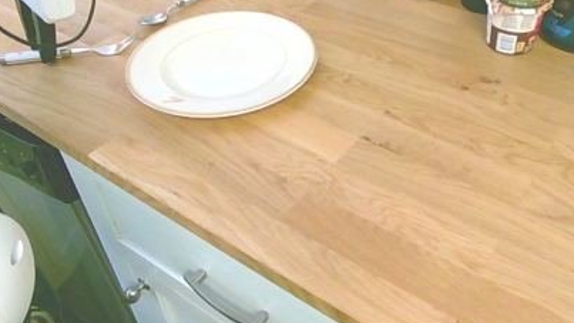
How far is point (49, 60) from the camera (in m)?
0.784
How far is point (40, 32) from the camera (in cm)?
74.7
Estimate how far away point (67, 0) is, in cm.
68.9
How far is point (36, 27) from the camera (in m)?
0.746
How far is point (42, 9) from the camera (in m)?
0.674
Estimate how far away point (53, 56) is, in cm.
78.4
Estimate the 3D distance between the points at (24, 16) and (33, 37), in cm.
3.5
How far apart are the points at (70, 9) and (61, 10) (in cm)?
1.0
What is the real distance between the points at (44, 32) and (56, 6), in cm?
9.0
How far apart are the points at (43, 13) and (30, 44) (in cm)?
15.2
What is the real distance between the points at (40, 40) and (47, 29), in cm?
1.9
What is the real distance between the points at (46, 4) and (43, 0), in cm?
0.6
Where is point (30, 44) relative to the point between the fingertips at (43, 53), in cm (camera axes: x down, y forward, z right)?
-1.2, -0.1, -1.8
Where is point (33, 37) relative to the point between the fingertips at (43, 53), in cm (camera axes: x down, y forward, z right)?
-2.2, -0.2, -1.3
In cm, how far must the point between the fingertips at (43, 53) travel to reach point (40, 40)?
5.3
